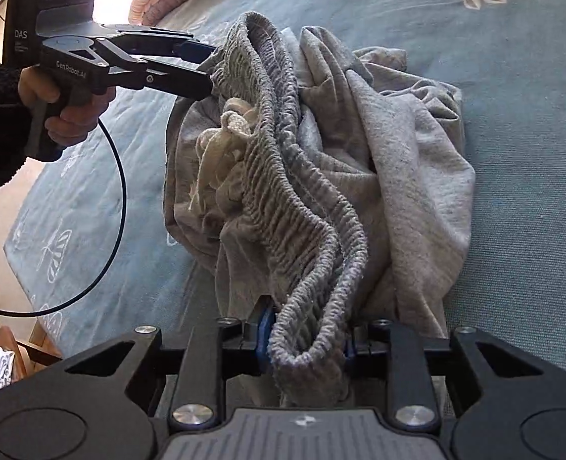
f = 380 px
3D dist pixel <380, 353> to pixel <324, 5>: 20.3 inches.
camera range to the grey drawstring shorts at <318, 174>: 5.5 inches.
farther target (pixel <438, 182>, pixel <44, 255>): Pixel <44, 255>.
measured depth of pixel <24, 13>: 8.0 inches.
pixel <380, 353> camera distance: 3.5 inches.
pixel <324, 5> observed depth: 18.4 inches.
